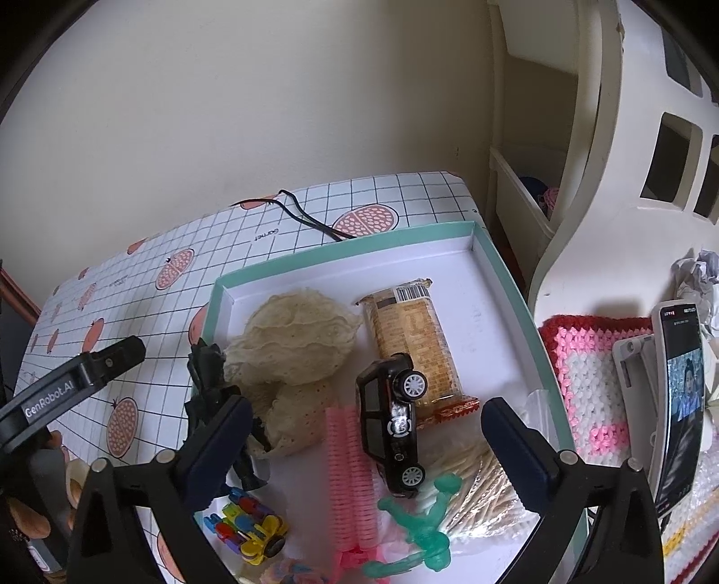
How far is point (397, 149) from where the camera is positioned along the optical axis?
1.178 feet

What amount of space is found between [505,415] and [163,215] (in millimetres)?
622

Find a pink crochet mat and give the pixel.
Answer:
[593,387]

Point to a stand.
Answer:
(638, 393)

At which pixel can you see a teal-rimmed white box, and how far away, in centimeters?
[508, 288], 17.2 centimeters

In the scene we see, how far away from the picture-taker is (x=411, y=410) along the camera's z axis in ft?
0.38

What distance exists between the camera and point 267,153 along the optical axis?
358 millimetres

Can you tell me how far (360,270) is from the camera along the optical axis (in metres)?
0.23

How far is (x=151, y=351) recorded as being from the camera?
233mm

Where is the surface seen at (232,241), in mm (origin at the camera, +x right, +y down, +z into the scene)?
(-164, -93, 304)

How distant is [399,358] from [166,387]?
0.741 ft

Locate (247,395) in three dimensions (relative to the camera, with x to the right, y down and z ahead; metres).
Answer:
(-0.078, 0.052, 0.166)

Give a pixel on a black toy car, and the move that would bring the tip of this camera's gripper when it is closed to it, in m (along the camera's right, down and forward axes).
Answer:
(389, 427), offset (0.010, 0.011, -0.016)

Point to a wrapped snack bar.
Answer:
(411,342)

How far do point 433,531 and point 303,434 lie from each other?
0.299ft

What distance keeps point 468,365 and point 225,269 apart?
0.26 metres

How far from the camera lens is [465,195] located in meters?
0.28

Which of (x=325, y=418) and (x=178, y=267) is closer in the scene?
(x=325, y=418)

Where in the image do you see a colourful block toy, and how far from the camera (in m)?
[247, 530], 0.105 m

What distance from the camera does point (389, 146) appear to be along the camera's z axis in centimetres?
35.4

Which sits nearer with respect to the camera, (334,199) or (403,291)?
(403,291)

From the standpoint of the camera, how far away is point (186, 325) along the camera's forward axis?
0.799 ft
